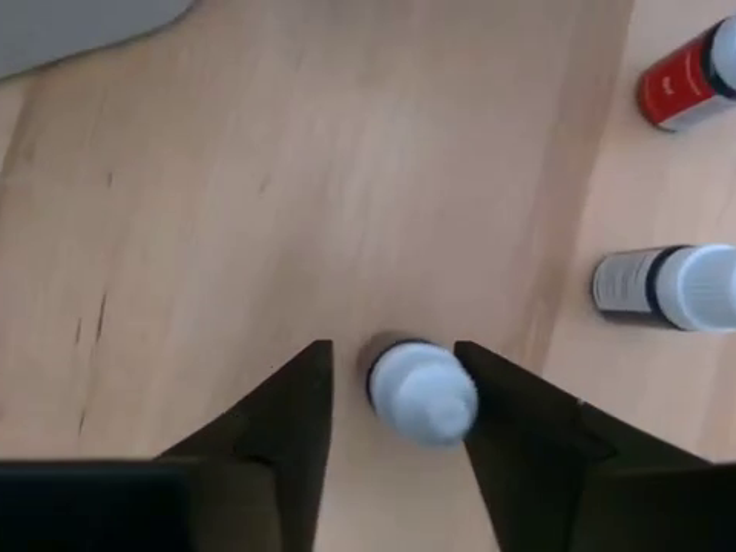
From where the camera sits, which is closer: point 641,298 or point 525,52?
point 641,298

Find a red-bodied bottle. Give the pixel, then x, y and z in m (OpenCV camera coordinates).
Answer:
(692, 69), at (0.072, -0.046, 0.113)

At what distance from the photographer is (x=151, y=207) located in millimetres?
115

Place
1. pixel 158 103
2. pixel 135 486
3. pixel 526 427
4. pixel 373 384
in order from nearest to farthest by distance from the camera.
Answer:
1. pixel 135 486
2. pixel 526 427
3. pixel 373 384
4. pixel 158 103

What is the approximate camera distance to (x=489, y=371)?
0.088 metres

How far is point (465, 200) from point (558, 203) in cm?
2.5

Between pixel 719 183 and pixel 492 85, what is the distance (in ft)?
0.224

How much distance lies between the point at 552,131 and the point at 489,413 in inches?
3.20

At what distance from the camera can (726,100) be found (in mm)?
110

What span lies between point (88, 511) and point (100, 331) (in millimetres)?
89

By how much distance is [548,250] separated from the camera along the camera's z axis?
0.424 ft

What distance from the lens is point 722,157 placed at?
5.42 inches

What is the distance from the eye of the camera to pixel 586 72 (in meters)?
0.133

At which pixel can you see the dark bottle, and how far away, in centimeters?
(420, 391), 8.1 centimeters

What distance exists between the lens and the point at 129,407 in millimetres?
112

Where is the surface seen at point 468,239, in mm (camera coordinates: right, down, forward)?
(25, -9, 126)

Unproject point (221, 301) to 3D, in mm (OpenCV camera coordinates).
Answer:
(-35, 6, 117)

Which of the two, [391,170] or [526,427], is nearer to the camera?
[526,427]

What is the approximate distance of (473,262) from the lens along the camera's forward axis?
12.6 centimetres
